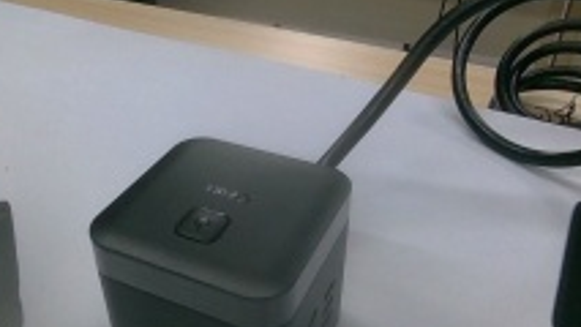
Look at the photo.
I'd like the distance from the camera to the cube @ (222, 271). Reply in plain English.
The estimated depth of the cube @ (222, 271) from the camera is 5.6 inches.

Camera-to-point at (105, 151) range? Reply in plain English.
Along the camera's viewing axis, the point at (105, 151) is 11.4 inches out.

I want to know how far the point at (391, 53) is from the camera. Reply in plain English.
The point at (391, 53) lies at roughly 17.4 inches from the camera.

